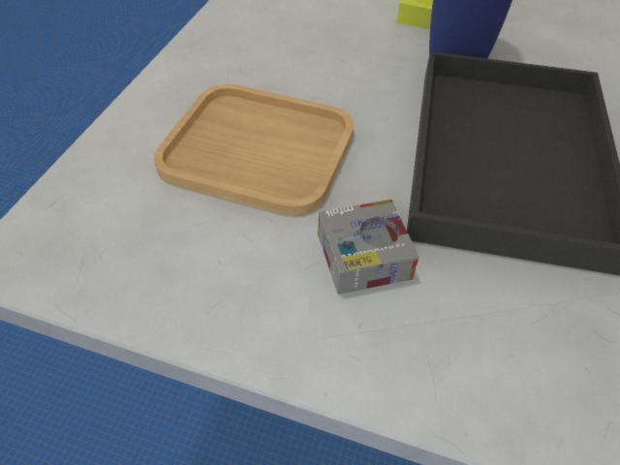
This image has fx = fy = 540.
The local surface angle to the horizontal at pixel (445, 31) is 84 degrees.
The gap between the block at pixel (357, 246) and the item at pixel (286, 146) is 1 inch.
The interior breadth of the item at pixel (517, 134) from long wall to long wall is 6 inches.
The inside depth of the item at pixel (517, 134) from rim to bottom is 1 inch.
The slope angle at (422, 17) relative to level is 90 degrees.
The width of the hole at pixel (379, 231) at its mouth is 1 inch.
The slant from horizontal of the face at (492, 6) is 88 degrees.
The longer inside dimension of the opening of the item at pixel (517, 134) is 9 inches.
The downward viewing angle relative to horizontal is 50 degrees.
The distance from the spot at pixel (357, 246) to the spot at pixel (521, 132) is 9 inches.
